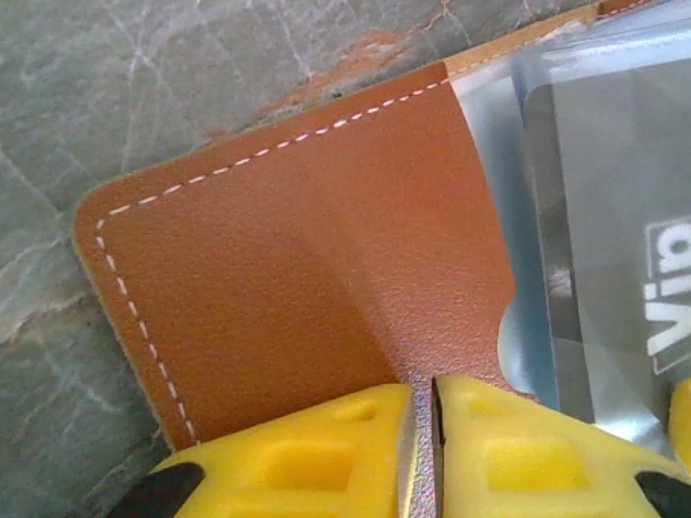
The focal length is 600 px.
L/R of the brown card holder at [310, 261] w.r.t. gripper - Left.
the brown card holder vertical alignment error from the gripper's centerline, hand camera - 2.6 cm up.
